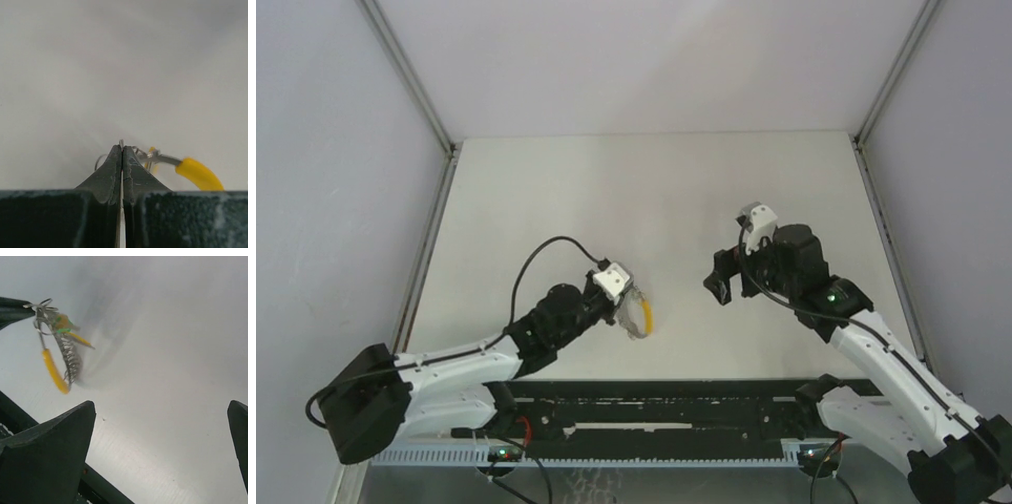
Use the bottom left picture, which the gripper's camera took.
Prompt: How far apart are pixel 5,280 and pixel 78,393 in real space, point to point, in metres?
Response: 0.265 metres.

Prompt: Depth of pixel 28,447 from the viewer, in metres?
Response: 0.082 metres.

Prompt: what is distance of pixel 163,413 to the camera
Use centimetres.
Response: 31.2 centimetres.

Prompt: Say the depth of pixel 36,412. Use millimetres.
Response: 391 millimetres.

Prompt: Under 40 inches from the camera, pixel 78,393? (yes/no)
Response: Yes.

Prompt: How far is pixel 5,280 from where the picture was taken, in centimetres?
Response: 45.1 centimetres.

